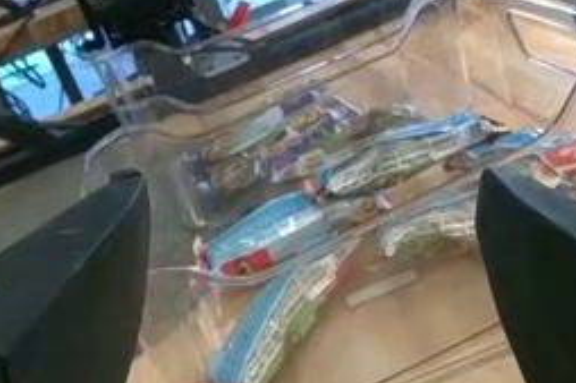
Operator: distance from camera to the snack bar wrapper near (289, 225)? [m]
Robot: 0.416 m
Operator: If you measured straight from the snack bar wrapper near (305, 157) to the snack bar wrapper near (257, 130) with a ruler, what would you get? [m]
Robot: 0.081 m
